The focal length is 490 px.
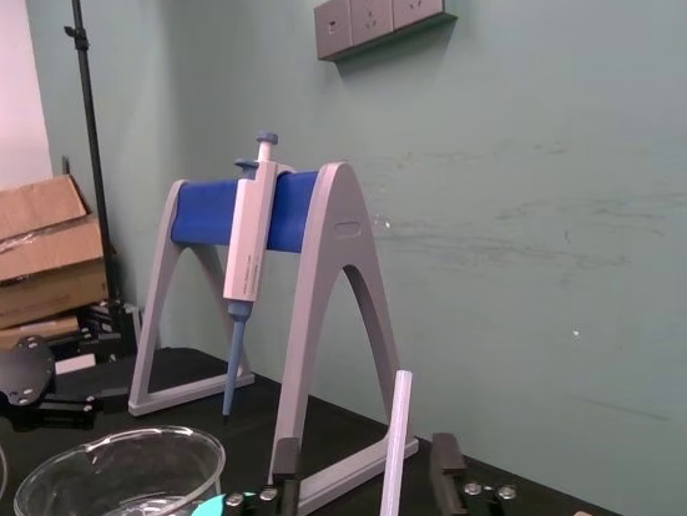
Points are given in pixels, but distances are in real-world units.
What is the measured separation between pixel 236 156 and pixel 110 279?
1.314 ft

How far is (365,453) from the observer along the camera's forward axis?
44.0 centimetres

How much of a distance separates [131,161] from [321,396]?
1036 mm

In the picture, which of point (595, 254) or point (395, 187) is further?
point (395, 187)

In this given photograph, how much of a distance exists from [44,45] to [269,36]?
5.325 ft

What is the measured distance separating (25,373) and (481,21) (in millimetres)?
667

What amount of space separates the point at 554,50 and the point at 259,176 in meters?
0.426

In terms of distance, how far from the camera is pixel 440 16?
69.1 cm

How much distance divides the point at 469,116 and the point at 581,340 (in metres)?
0.341

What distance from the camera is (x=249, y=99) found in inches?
42.17

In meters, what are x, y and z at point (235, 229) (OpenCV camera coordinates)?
(-0.091, -0.023, 0.413)

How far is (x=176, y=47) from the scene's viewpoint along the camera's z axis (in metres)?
1.272

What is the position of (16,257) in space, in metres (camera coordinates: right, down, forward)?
(-1.028, -0.003, 1.521)

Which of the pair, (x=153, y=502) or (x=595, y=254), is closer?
(x=153, y=502)

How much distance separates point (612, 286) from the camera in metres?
0.593

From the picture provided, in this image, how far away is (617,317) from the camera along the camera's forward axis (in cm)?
59.3

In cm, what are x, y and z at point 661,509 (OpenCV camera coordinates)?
(38.6, 30.5, 58.0)

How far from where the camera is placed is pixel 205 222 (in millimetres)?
524

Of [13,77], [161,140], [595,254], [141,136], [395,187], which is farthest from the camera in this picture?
[13,77]

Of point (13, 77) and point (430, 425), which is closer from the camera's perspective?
point (430, 425)

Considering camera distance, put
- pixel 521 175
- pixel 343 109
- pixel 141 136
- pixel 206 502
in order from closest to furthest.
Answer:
pixel 206 502 → pixel 521 175 → pixel 343 109 → pixel 141 136

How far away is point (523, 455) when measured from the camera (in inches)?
27.74

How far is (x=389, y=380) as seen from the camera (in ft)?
1.467
